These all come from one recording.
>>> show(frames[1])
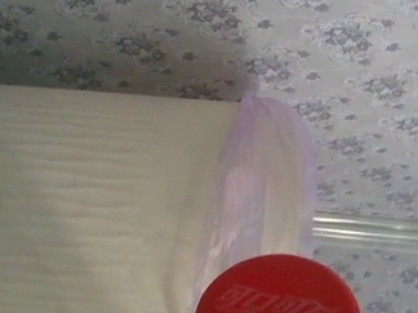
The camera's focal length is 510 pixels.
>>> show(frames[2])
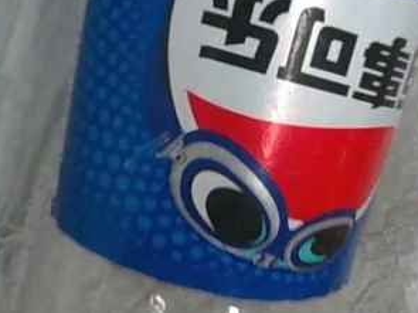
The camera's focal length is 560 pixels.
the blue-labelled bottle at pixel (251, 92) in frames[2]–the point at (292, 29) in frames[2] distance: 10 millimetres
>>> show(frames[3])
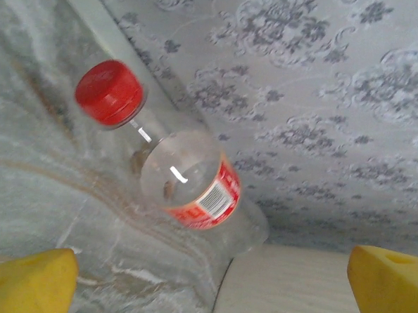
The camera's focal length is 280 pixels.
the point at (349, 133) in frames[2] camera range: 79 millimetres
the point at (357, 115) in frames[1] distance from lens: 580 millimetres
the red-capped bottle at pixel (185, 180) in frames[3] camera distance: 175 millimetres
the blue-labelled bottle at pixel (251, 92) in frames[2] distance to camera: 75 millimetres
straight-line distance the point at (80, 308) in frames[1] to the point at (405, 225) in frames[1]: 599 millimetres
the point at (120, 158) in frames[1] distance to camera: 382 millimetres
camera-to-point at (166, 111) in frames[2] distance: 79 millimetres
